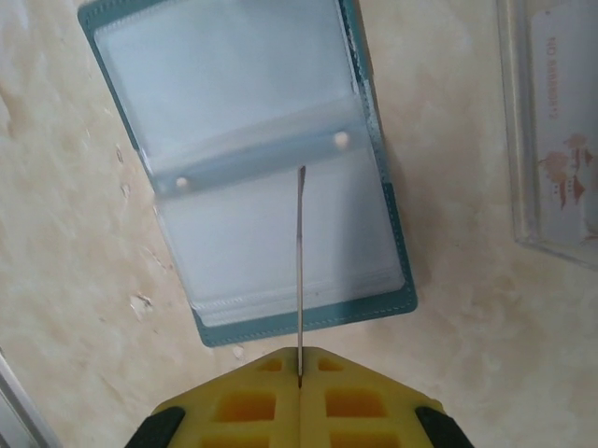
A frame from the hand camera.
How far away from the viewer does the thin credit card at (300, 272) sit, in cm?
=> Close to 16.1 cm.
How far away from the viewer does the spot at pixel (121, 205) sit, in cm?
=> Close to 17.6 cm.
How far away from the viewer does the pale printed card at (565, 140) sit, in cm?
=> Close to 14.4 cm.
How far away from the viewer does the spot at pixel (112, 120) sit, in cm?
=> Close to 16.2 cm.
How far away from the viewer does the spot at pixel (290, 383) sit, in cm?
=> Close to 7.2 cm.
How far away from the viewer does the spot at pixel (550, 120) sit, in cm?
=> Close to 14.4 cm.
